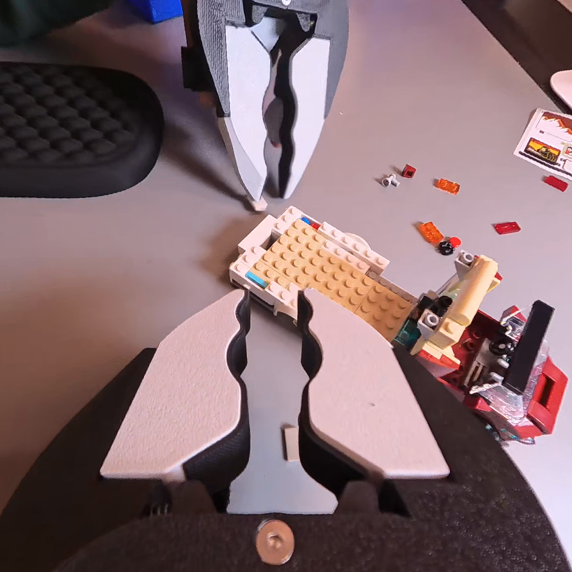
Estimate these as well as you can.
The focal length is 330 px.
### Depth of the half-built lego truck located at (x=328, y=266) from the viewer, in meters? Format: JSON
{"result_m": 0.200}

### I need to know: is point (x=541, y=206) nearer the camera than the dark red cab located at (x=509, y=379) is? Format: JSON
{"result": false}

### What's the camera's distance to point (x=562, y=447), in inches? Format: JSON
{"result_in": 7.1}

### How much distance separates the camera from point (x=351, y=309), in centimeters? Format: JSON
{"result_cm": 18.7}

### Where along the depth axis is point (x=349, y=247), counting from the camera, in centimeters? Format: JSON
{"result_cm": 20.6}

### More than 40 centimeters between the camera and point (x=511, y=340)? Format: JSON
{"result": false}

